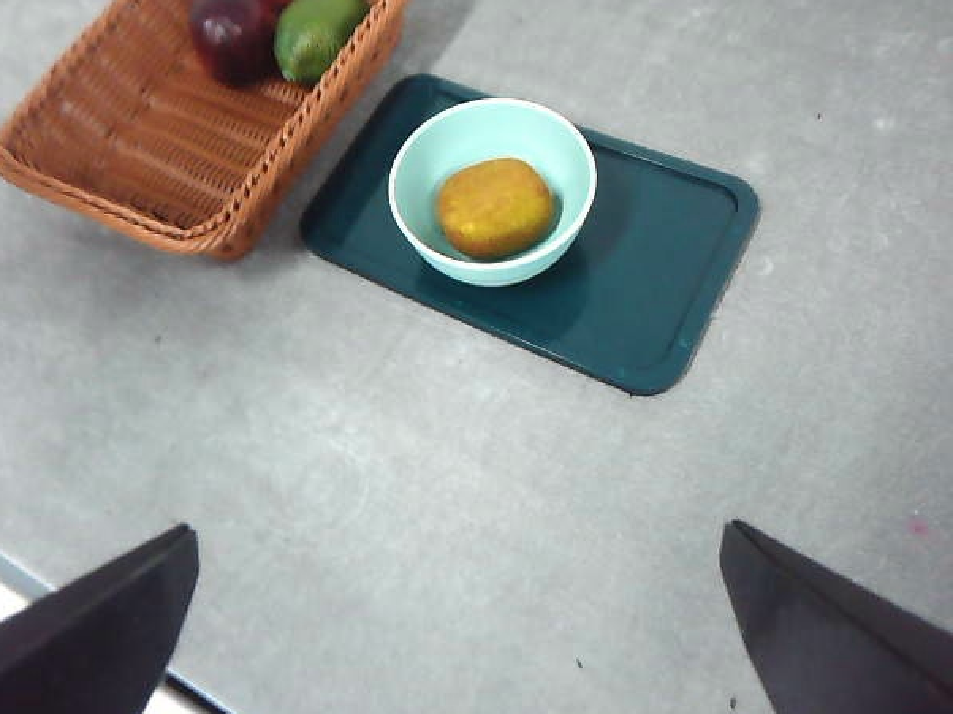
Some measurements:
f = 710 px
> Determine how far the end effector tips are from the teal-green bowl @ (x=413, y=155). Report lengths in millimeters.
353 millimeters
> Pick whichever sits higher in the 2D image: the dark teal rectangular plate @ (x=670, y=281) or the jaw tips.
The dark teal rectangular plate @ (x=670, y=281)
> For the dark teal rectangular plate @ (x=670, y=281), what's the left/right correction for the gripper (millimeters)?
Right: 129 millimeters
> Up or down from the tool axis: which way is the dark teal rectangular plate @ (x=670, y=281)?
Down
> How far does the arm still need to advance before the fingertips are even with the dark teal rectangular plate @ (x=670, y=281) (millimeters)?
326 millimeters
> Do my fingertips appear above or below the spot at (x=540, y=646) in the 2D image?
Above
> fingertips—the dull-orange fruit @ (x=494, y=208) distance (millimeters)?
321 millimeters
